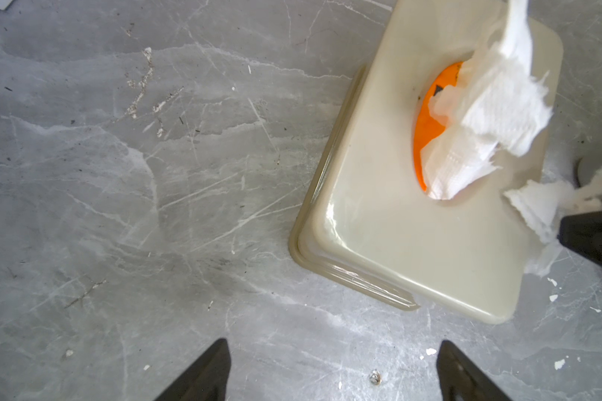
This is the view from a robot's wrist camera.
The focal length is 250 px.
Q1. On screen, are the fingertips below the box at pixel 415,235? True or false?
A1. True.

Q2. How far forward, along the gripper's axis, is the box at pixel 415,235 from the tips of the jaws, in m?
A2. Roughly 0.044 metres ahead of the tips.

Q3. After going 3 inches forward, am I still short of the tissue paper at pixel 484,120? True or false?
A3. false

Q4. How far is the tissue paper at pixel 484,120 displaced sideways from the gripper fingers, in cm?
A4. 6.2 centimetres right, approximately.

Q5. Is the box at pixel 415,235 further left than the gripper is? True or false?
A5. false

